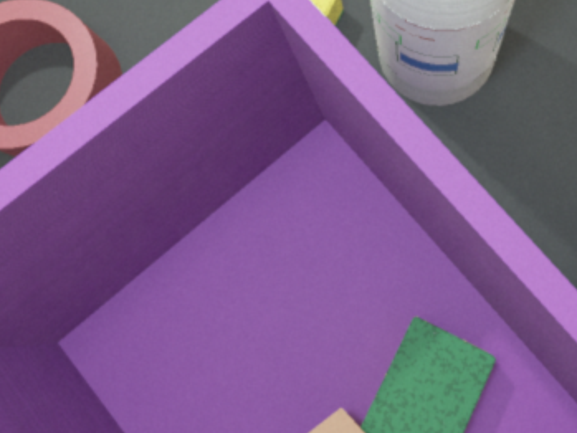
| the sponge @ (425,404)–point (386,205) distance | 13.4cm. |
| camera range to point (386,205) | 52.7cm. |
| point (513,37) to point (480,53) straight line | 11.2cm. |
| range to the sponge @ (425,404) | 48.1cm. |
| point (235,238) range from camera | 54.2cm. |
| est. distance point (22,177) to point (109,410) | 24.9cm. |
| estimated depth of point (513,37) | 52.9cm. |
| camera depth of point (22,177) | 33.7cm. |
